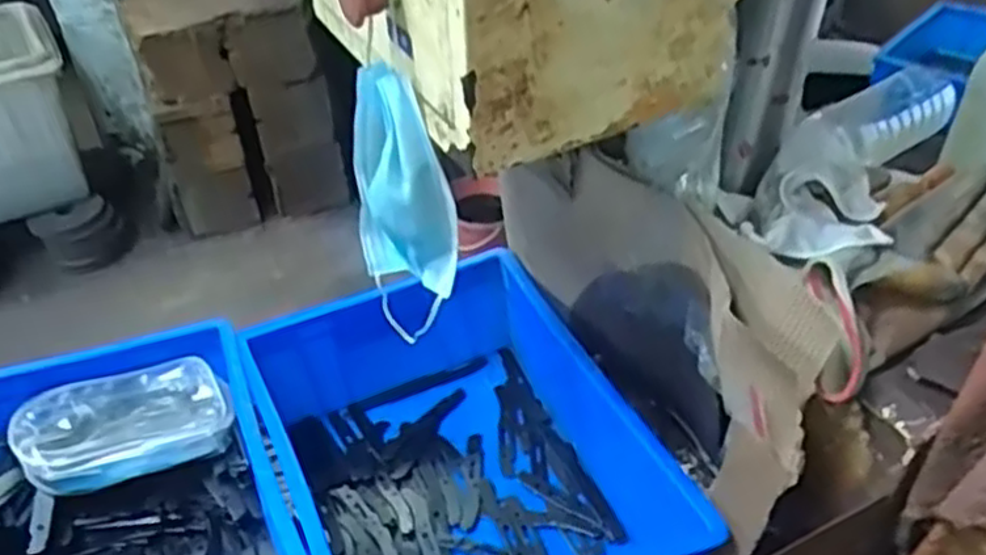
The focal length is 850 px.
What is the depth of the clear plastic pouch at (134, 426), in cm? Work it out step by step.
Endpoints: (13, 457), (229, 392)
Real size ≈ 21.9 cm
Apparent size = √((229 - 13)² + (457 - 392)²) = 226 px
Depth = focal length · real size / apparent size = 850 · 21.9 / 226 = 82.4 cm
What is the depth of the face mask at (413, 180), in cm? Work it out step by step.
Endpoints: (371, 18), (398, 336)
Real size ≈ 23.8 cm
Apparent size = √((398 - 371)² + (336 - 18)²) = 319 px
Depth = focal length · real size / apparent size = 850 · 23.8 / 319 = 63.4 cm
